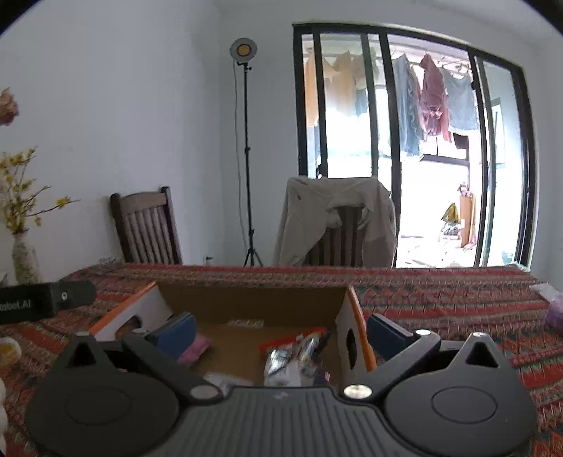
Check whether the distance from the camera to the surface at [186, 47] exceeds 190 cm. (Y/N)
N
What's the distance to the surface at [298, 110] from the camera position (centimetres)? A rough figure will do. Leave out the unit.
174
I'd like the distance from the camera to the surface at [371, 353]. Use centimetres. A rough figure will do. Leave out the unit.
22
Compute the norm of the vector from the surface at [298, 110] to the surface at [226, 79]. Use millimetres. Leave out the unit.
615
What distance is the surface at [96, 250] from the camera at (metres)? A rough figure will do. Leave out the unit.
0.74
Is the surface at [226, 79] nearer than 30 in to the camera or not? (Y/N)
N
